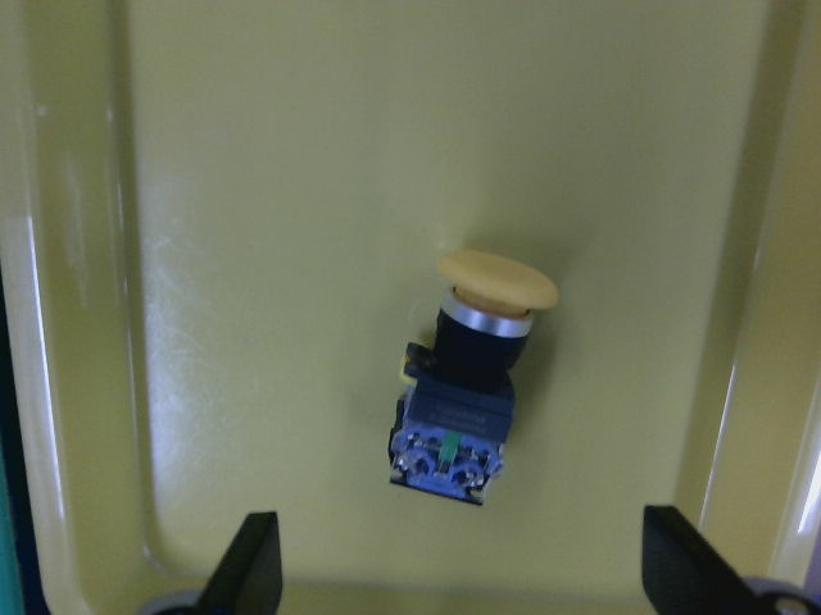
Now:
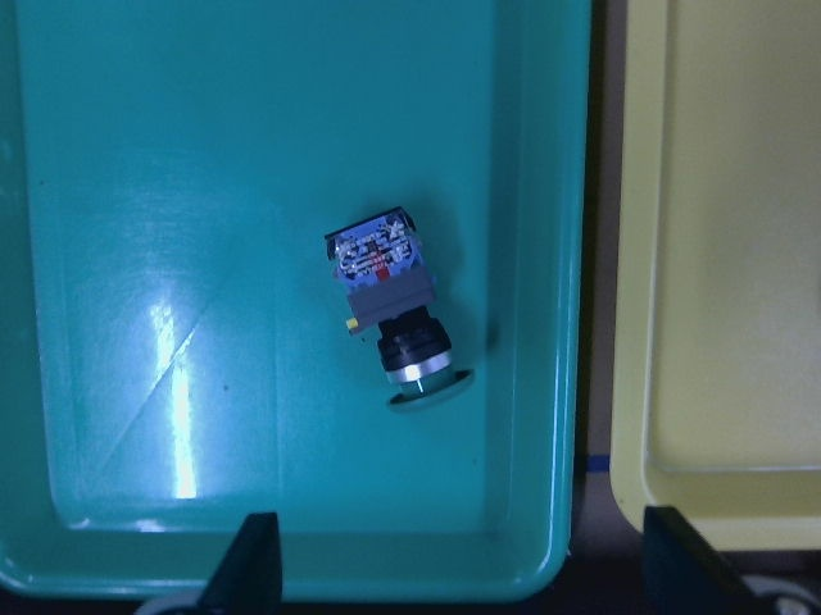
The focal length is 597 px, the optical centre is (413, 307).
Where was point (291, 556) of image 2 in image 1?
out of view
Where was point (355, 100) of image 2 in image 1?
out of view
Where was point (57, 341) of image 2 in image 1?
out of view
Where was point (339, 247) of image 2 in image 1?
out of view
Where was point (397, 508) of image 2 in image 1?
out of view
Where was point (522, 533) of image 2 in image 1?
out of view
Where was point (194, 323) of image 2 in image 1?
out of view
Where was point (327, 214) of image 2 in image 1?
out of view
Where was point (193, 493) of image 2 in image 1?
out of view
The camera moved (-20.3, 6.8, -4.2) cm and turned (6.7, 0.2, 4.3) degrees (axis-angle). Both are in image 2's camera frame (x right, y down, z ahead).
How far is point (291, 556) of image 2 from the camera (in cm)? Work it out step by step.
Same point in image 1: out of view, so can't triangulate
Depth ≈ 26.4 cm
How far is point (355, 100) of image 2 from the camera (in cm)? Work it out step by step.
Same point in image 1: out of view, so can't triangulate
Depth ≈ 24.7 cm
